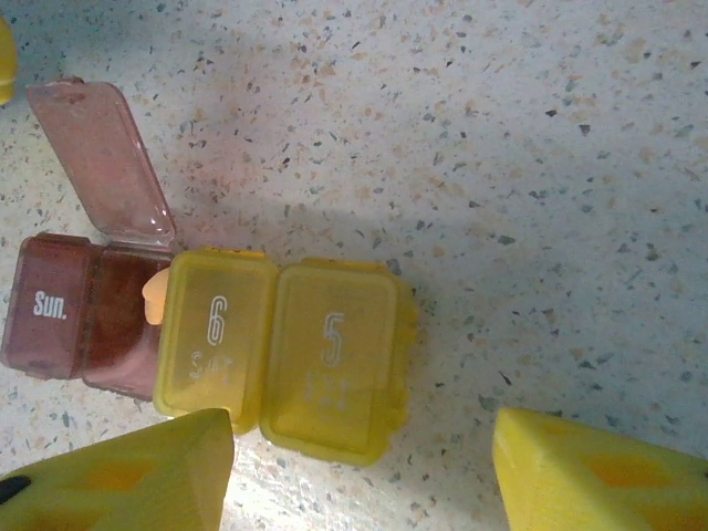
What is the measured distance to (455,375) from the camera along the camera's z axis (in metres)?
0.106

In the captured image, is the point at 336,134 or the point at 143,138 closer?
the point at 336,134

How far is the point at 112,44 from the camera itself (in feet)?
0.500

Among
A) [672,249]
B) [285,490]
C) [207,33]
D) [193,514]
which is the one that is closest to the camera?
[193,514]

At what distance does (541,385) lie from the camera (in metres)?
0.099

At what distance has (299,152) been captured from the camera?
0.124m

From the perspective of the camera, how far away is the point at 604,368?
9.5 cm

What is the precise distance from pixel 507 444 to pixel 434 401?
0.023 metres

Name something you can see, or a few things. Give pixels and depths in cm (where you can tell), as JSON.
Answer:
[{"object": "shut yellow box", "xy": [281, 354], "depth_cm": 9.4}, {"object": "orange pill", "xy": [156, 298]}]

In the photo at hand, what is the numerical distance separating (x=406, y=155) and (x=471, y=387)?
2.41 inches

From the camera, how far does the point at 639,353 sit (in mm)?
93

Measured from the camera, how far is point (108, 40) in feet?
0.503

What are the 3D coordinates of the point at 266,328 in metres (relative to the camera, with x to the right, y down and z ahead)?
(-0.020, 0.013, 0.096)

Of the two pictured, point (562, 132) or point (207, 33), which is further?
point (207, 33)

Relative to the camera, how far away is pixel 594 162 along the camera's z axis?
0.099 metres

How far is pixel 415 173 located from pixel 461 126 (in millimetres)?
16

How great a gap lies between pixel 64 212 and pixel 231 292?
0.097 meters

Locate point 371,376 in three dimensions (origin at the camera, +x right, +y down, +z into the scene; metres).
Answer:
(0.003, 0.021, 0.087)
